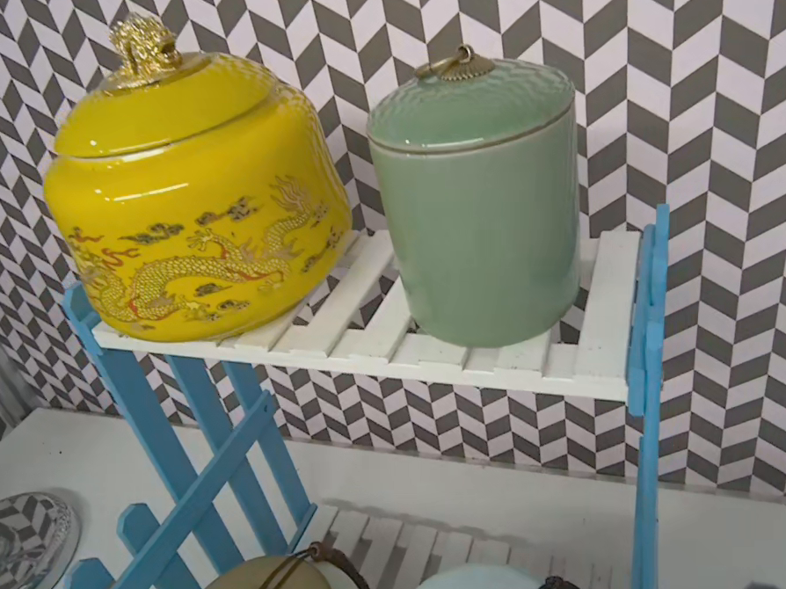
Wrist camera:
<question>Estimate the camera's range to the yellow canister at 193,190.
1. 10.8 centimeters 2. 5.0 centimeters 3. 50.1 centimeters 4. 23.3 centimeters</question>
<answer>4.</answer>
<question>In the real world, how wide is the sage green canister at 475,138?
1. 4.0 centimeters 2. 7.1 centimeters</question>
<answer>2.</answer>
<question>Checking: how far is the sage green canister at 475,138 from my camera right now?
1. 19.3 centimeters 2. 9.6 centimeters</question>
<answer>1.</answer>
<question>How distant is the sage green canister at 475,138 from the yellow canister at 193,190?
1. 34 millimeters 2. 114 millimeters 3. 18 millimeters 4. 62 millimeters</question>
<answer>2.</answer>
